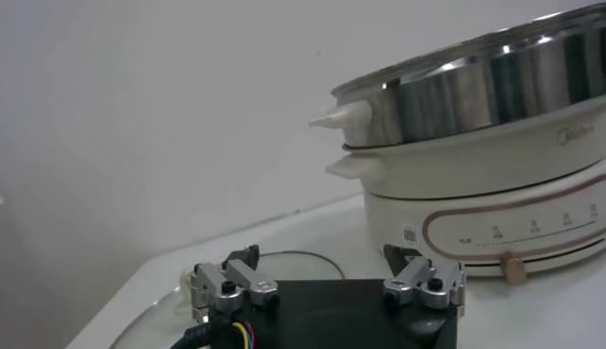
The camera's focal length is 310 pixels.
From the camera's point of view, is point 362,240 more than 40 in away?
No.
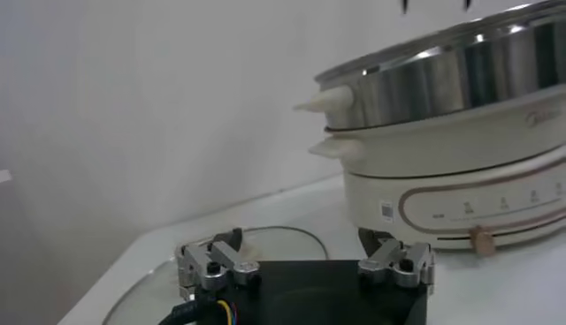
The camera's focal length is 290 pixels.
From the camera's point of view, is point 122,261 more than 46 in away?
No.
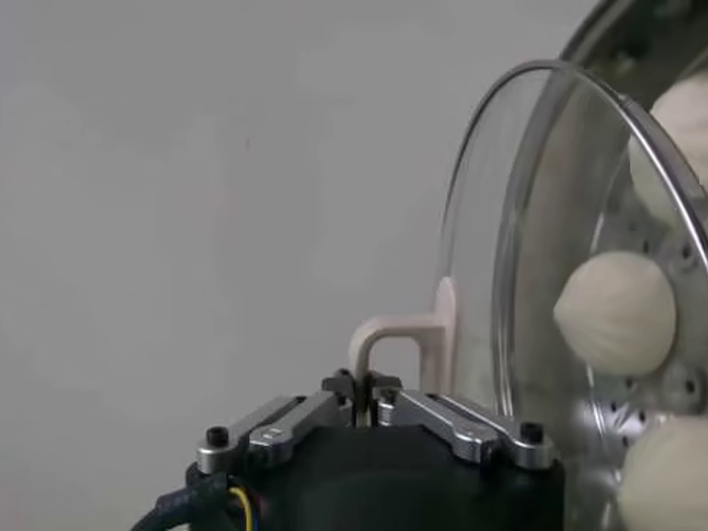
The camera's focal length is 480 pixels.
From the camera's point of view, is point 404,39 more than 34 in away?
No.
